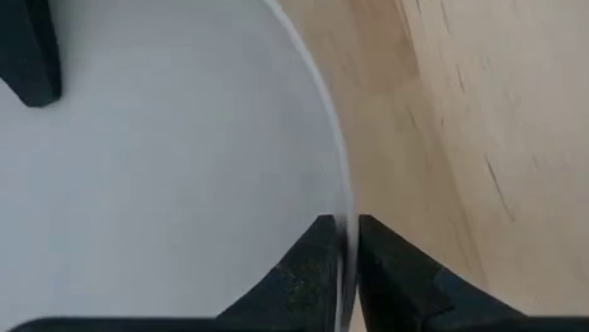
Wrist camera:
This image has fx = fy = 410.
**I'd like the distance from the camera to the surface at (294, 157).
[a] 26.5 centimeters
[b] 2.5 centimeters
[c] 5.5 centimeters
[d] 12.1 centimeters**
d

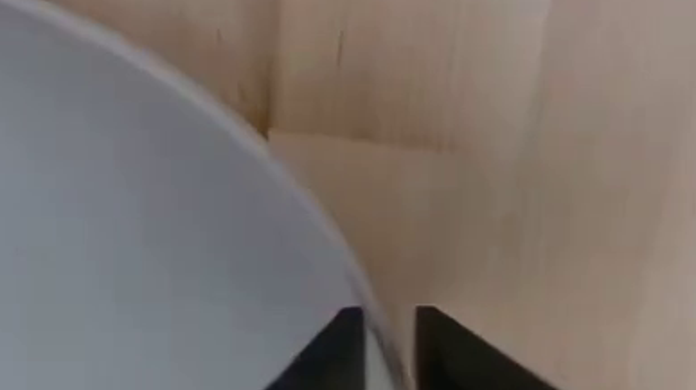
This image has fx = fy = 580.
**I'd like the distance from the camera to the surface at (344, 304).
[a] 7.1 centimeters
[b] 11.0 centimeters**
b

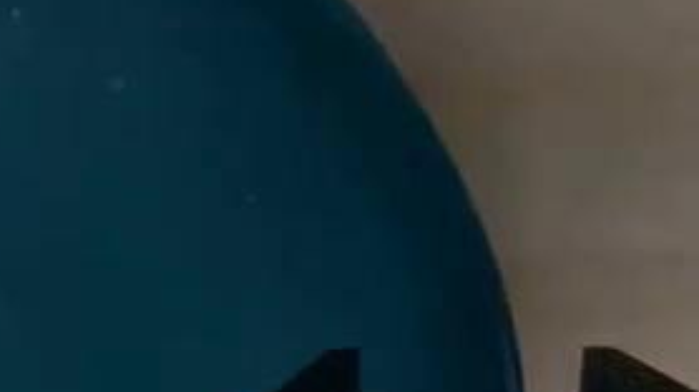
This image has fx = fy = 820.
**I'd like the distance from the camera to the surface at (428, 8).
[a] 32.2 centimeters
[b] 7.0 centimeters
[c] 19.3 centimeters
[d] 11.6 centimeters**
d

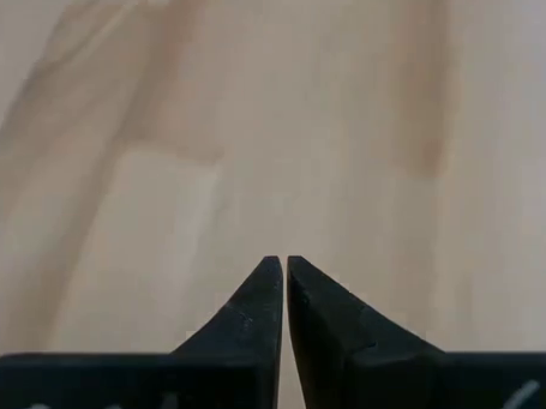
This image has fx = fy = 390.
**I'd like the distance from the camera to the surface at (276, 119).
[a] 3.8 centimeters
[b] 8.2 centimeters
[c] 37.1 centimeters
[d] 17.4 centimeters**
d

